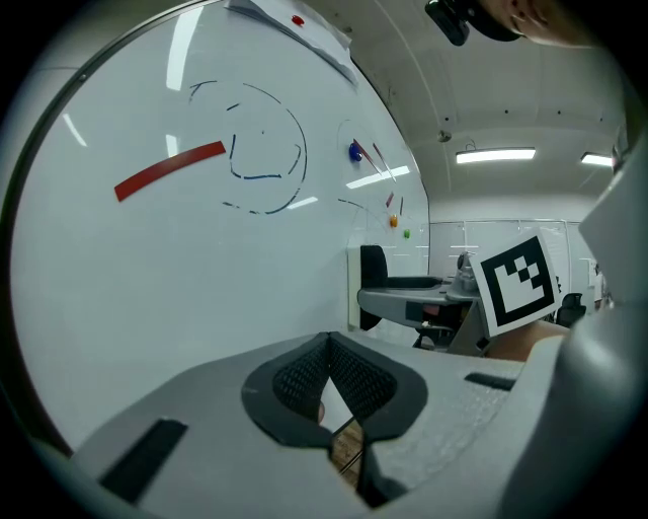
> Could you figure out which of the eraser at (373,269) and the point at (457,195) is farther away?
the point at (457,195)
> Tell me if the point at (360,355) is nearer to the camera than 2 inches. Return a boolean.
false
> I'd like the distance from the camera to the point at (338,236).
187 millimeters
